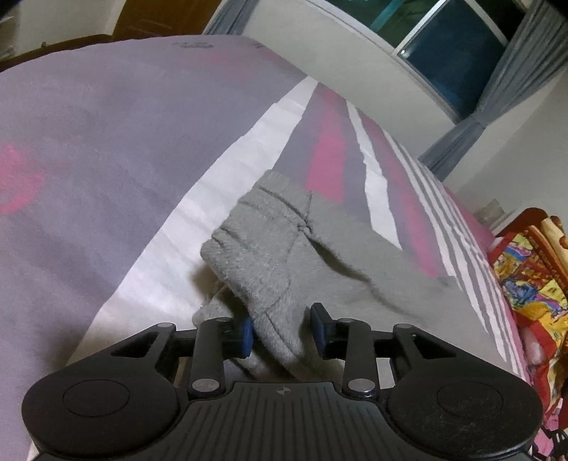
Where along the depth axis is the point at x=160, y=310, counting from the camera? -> ~5.1 inches.
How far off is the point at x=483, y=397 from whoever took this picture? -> ~1.8 inches.
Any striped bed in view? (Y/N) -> Y.
